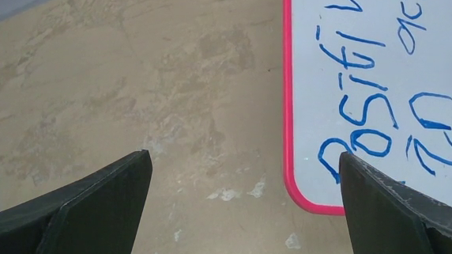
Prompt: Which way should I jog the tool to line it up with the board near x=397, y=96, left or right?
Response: right

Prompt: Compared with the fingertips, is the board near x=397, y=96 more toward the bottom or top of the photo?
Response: top

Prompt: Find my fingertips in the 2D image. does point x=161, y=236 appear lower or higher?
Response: lower

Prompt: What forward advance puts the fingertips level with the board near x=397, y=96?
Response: approx. 5 in

